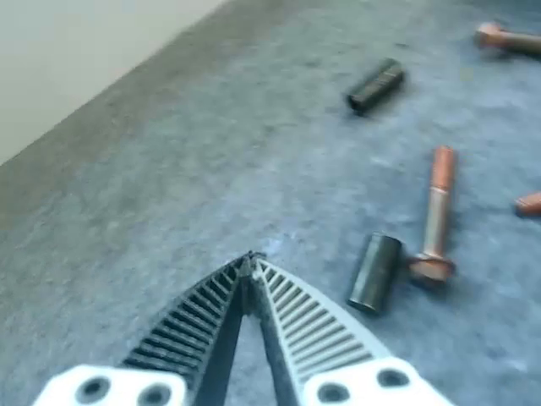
The camera depth at the spot at pixel 79,282 is 272 mm.
distance from the spot at pixel 338,325 to the spot at pixel 131,136 is roughly 299 mm
The distance between the lens and the spot at pixel 338,325 is 93 mm.
The spot at pixel 188,135 lies at roughly 305 mm from the camera.
Going straight from the spot at pixel 480,361 to the spot at pixel 188,135 covers 244 mm.
